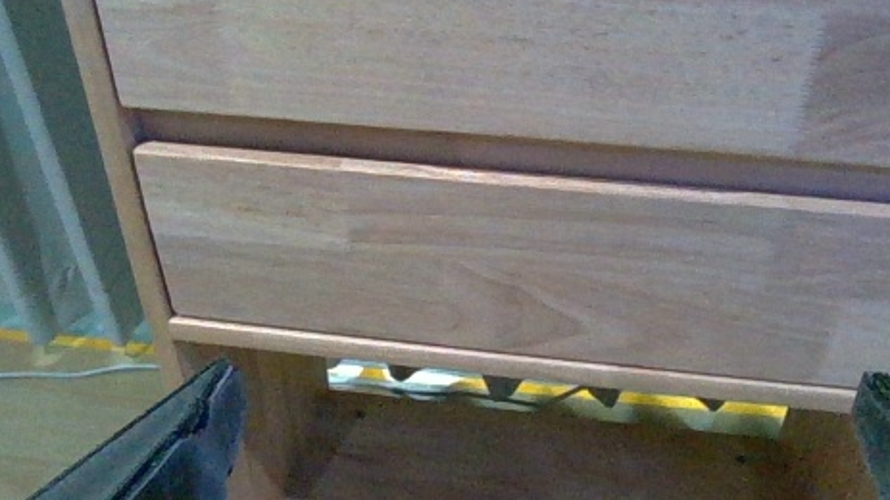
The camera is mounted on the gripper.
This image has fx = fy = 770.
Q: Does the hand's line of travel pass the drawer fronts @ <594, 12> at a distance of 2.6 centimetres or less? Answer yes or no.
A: No
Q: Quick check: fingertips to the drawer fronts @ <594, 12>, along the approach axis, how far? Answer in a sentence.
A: The drawer fronts @ <594, 12> lies ahead of the gripper tips, along the gripper axis, by 0.302 metres.
